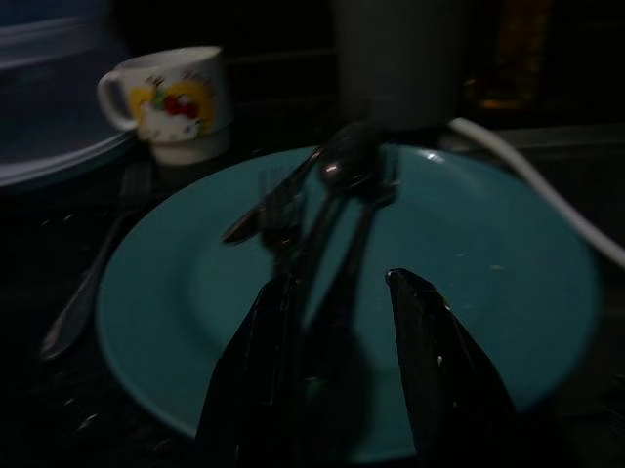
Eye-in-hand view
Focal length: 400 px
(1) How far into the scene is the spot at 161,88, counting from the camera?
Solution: 30.4 cm
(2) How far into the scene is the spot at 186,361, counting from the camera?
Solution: 15.0 cm
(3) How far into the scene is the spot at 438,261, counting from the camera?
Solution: 19.6 cm
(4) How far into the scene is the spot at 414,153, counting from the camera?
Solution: 26.4 cm
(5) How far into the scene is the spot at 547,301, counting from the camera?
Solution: 15.0 cm
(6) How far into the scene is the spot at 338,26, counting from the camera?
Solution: 33.5 cm
